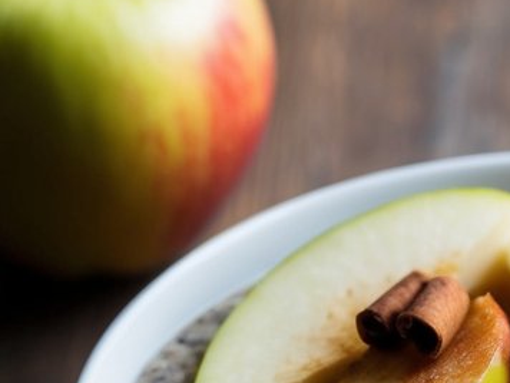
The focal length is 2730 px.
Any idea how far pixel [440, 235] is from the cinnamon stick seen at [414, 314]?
About 3.7 centimeters
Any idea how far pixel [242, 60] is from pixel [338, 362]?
About 14.3 centimeters
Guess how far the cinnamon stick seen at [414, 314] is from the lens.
About 44.9 centimeters
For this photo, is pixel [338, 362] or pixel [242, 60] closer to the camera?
Pixel [338, 362]
